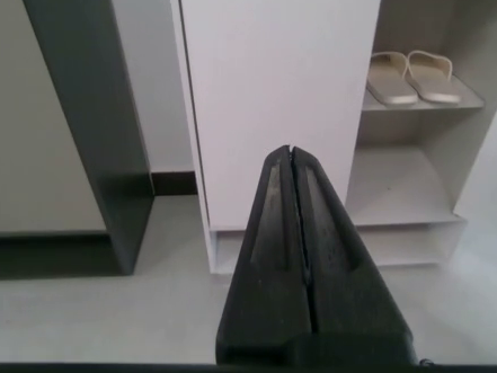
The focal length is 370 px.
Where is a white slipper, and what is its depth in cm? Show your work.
Location: (428, 67)
Endpoints: (407, 77), (450, 77)
Apparent size = 450 − 407 = 43 px
Actual size ≈ 7.6 cm
Depth = focal length × actual size ÷ apparent size = 370 × 7.6 ÷ 43 = 65.4 cm
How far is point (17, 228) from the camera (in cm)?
63.6
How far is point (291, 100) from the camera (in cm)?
50.0
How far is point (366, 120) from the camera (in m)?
0.824
